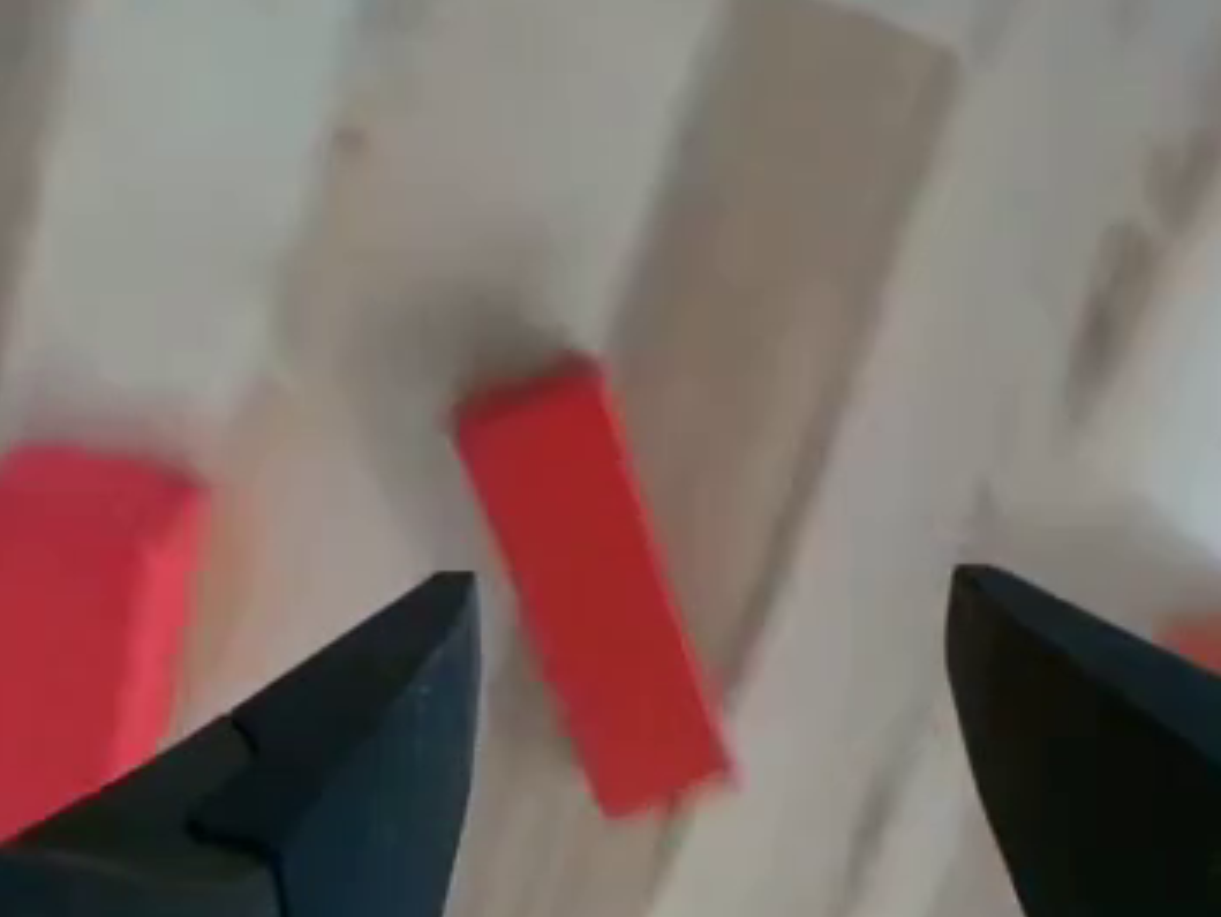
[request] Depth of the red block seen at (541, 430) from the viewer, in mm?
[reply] ~176 mm
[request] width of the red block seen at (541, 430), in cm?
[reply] ~2.4 cm
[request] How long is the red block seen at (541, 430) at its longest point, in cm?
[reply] ~7.5 cm
